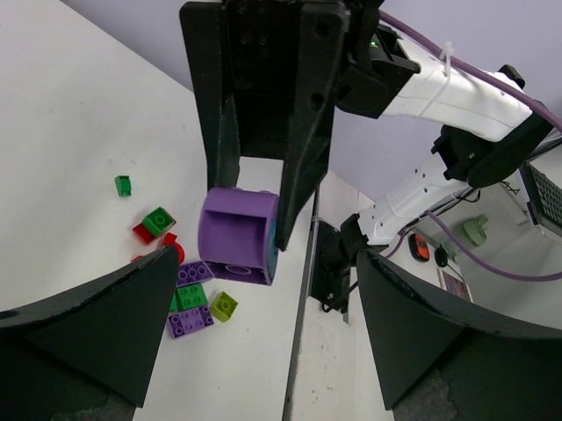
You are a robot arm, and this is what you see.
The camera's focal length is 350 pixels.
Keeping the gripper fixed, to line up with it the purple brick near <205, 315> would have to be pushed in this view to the right.
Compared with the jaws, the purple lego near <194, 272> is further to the left in the image.
